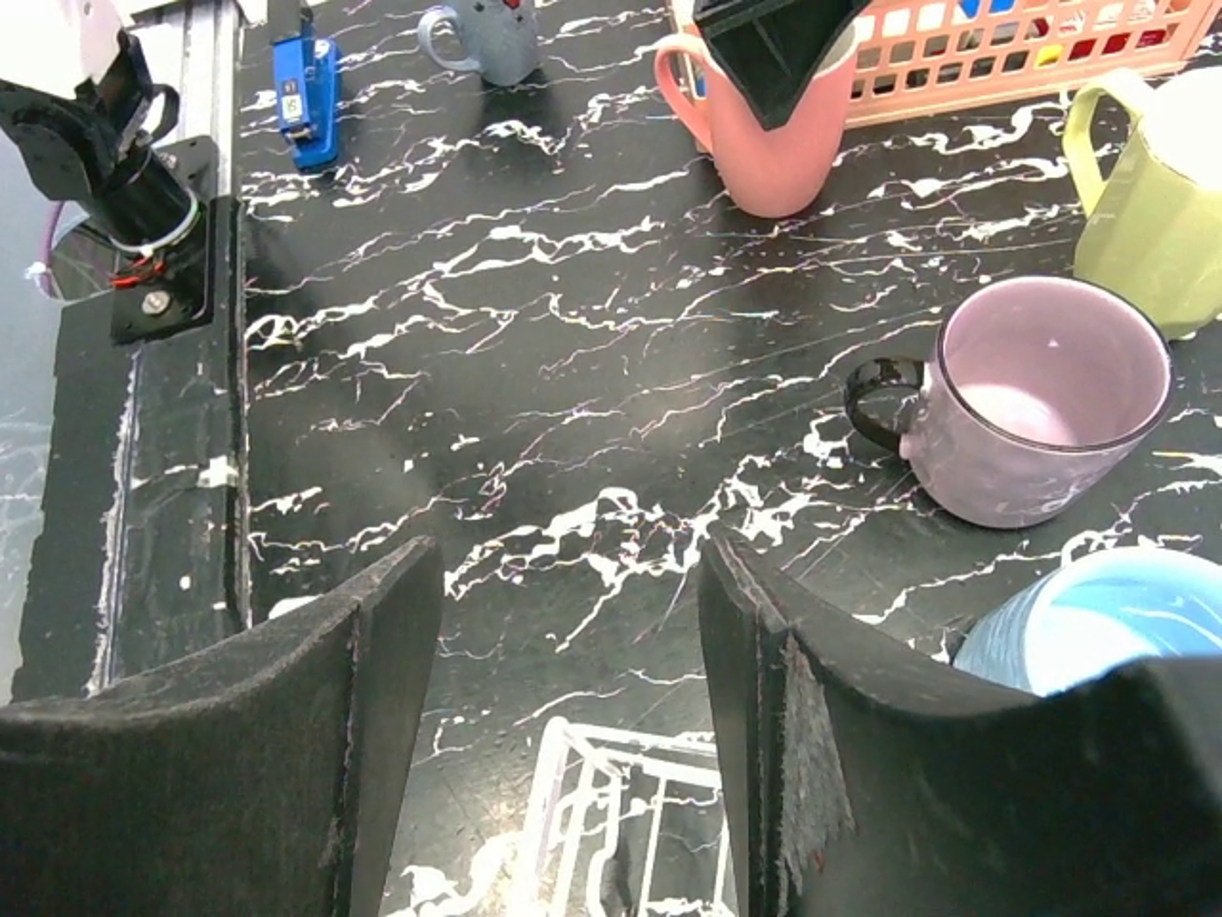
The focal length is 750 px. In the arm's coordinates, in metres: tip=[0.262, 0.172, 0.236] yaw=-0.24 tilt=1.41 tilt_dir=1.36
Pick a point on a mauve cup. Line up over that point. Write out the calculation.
Mauve cup: pixel (1045, 381)
Going straight down, the gripper lands at: (654, 747)
Offset right in the image ≈ 0.194 m
Offset up in the image ≈ 0.148 m
Image right, in the arm's axes = (cos(yaw), sin(yaw)) = (cos(-0.24), sin(-0.24)) = (0.971, -0.238)
Image up, in the arm's axes = (-sin(yaw), cos(yaw)) = (0.238, 0.971)
Move = offset right × image right + offset up × image up = 0.194 × (0.971, -0.238) + 0.148 × (0.238, 0.971) = (0.224, 0.098) m
Goal = tip + move = (0.262, 0.172) + (0.224, 0.098) = (0.486, 0.270) m
Distance to move = √(0.224² + 0.098²) = 0.244 m
Already lined up (within 0.02 m)? 0.244 ≥ 0.02, so no
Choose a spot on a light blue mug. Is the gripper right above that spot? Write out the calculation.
Light blue mug: pixel (1117, 606)
Going straight down, the gripper lands at: (654, 747)
Offset right in the image ≈ 0.190 m
Offset up in the image ≈ 0.037 m
Image right, in the arm's axes = (cos(yaw), sin(yaw)) = (cos(-0.24), sin(-0.24)) = (0.971, -0.238)
Image up, in the arm's axes = (-sin(yaw), cos(yaw)) = (0.238, 0.971)
Move = offset right × image right + offset up × image up = 0.190 × (0.971, -0.238) + 0.037 × (0.238, 0.971) = (0.193, -0.009) m
Goal = tip + move = (0.262, 0.172) + (0.193, -0.009) = (0.455, 0.163) m
Distance to move = √(0.193² + (-0.009)²) = 0.193 m
Lined up (within 0.02 m)? 0.193 ≥ 0.02, so no
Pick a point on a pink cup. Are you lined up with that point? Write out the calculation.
Pink cup: pixel (774, 170)
Going straight down, the gripper lands at: (654, 747)
Offset right in the image ≈ 0.086 m
Offset up in the image ≈ 0.303 m
Image right, in the arm's axes = (cos(yaw), sin(yaw)) = (cos(-0.24), sin(-0.24)) = (0.971, -0.238)
Image up, in the arm's axes = (-sin(yaw), cos(yaw)) = (0.238, 0.971)
Move = offset right × image right + offset up × image up = 0.086 × (0.971, -0.238) + 0.303 × (0.238, 0.971) = (0.156, 0.274) m
Goal = tip + move = (0.262, 0.172) + (0.156, 0.274) = (0.418, 0.446) m
Distance to move = √(0.156² + 0.274²) = 0.315 m
Lined up (within 0.02 m)? 0.315 ≥ 0.02, so no
